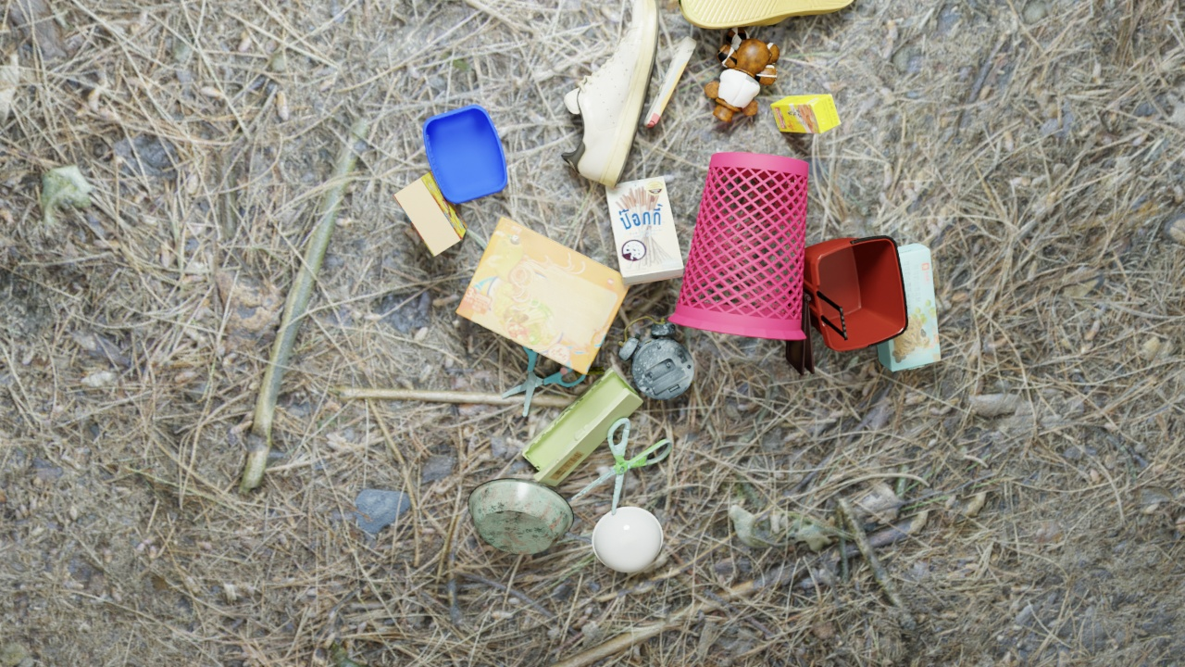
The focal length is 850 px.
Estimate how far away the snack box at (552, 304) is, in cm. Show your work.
Edge pixels: (477, 266), (609, 330)
True span ≈ 20.0 cm
Span in pixels = √((609 - 477)² + (330 - 266)²) = 147 px
Depth = focal length × true span / span in pixels = 850 × 20.0 / 147 = 115.6 cm
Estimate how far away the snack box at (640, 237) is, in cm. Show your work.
Edge pixels: (636, 179), (654, 281)
True span ≈ 13.8 cm
Span in pixels = √((654 - 636)² + (281 - 179)²) = 104 px
Depth = focal length × true span / span in pixels = 850 × 13.8 / 104 = 112.8 cm
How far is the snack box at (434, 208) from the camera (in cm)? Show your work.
Edge pixels: (411, 183), (452, 245)
True span ≈ 9.7 cm
Span in pixels = √((452 - 411)² + (245 - 183)²) = 74 px
Depth = focal length × true span / span in pixels = 850 × 9.7 / 74 = 111.4 cm
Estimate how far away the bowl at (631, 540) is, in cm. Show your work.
Edge pixels: (591, 540), (663, 540)
True span ≈ 11.0 cm
Span in pixels = 663 - 591 = 72 px
Depth = focal length × true span / span in pixels = 850 × 11.0 / 72 = 129.9 cm
